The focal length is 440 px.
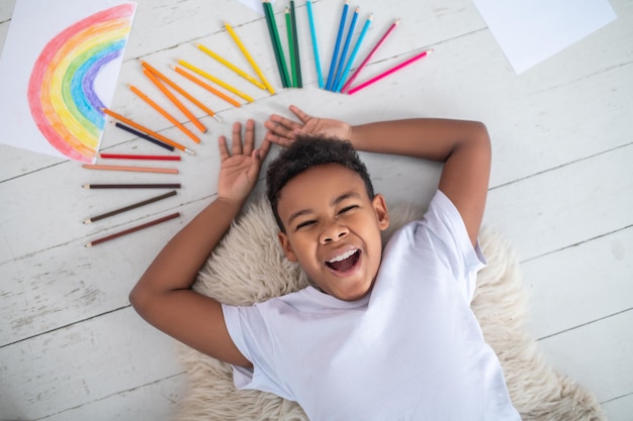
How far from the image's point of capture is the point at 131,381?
990mm

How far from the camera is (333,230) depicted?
0.76 meters

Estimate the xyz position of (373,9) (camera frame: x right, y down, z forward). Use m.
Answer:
(0.14, -0.49, 1.05)

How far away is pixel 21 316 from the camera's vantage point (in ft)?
3.33

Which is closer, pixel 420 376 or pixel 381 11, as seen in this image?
pixel 420 376

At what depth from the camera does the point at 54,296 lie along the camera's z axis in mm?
1015

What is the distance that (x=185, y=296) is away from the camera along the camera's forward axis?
35.7 inches

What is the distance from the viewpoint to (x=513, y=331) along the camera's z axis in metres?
0.94

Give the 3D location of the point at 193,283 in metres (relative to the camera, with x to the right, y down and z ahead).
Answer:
(-0.27, 0.16, 0.97)

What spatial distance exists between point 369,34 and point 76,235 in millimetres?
844

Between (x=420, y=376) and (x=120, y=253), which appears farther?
(x=120, y=253)

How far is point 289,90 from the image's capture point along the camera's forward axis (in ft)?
3.40

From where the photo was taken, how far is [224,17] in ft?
3.48

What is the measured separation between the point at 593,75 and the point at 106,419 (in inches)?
54.1

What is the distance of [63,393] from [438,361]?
0.84 metres

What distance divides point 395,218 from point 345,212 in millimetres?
202

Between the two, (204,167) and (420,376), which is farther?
(204,167)

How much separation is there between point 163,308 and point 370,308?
16.6 inches

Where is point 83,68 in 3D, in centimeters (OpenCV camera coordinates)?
(-56, -35, 106)

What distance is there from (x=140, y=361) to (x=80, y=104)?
2.05 feet

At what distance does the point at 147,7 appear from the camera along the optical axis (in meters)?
1.07
